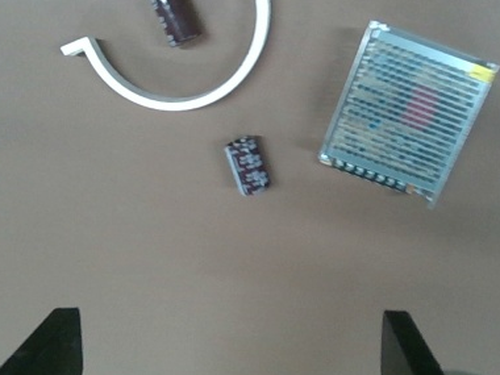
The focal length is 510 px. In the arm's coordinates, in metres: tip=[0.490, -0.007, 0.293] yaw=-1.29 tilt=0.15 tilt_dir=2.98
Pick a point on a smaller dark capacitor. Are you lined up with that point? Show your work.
Smaller dark capacitor: pixel (251, 166)
Going straight down, the gripper lands at: (273, 139)
Gap right in the picture ≈ -0.018 m
Gap up in the picture ≈ -0.019 m
Picture right, in the arm's axes = (cos(yaw), sin(yaw)) = (cos(-1.29), sin(-1.29)) = (0.277, -0.961)
Picture up, in the arm's axes = (-sin(yaw), cos(yaw)) = (0.961, 0.277)
Move = gap right × picture right + gap up × picture up = -0.018 × (0.277, -0.961) + (-0.019) × (0.961, 0.277) = (-0.023, 0.012) m
Target = tip + move = (0.490, -0.007) + (-0.023, 0.012) = (0.467, 0.005) m
Length of the move = √((-0.023)² + 0.012²) = 0.026 m
Lined up (within 0.02 m)? 0.026 ≥ 0.02, so no
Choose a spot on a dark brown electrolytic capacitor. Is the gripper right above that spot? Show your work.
Dark brown electrolytic capacitor: pixel (170, 5)
Going straight down, the gripper lands at: (273, 139)
Gap right in the picture ≈ -0.081 m
Gap up in the picture ≈ 0.117 m
Picture right, in the arm's axes = (cos(yaw), sin(yaw)) = (cos(-1.29), sin(-1.29)) = (0.277, -0.961)
Picture up, in the arm's axes = (-sin(yaw), cos(yaw)) = (0.961, 0.277)
Move = gap right × picture right + gap up × picture up = -0.081 × (0.277, -0.961) + 0.117 × (0.961, 0.277) = (0.090, 0.110) m
Target = tip + move = (0.490, -0.007) + (0.090, 0.110) = (0.580, 0.103) m
Length of the move = √(0.090² + 0.110²) = 0.142 m
Lined up (within 0.02 m)? 0.142 ≥ 0.02, so no
